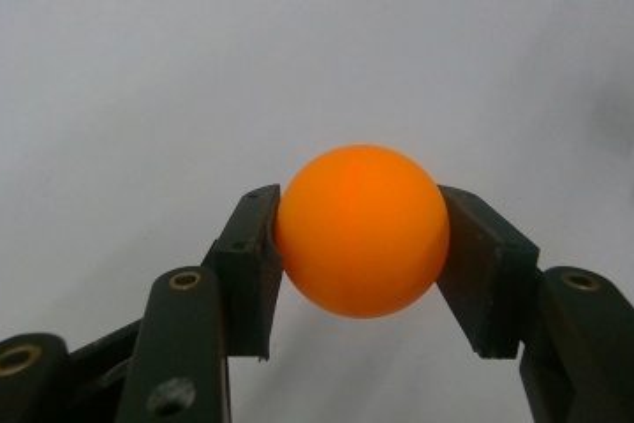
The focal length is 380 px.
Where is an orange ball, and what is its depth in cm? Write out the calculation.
Location: (361, 221)
Edges: (275, 230), (448, 230)
Size in pixels = 448 - 275 = 173 px
Physical size ≈ 4.1 cm
Depth = focal length * physical size / size in pixels = 380 * 4.1 / 173 = 9.0 cm
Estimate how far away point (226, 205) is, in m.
0.167
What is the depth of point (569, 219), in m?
0.187
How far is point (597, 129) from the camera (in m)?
0.214
